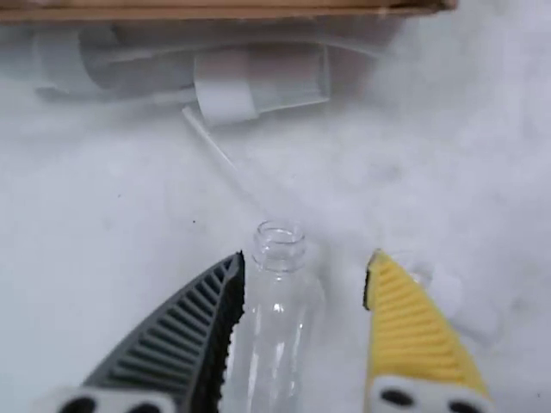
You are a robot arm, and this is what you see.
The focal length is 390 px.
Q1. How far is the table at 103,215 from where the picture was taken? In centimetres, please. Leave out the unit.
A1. 17.1

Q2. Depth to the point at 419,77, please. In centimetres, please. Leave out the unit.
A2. 13.8

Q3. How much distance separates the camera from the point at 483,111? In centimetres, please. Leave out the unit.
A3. 14.0

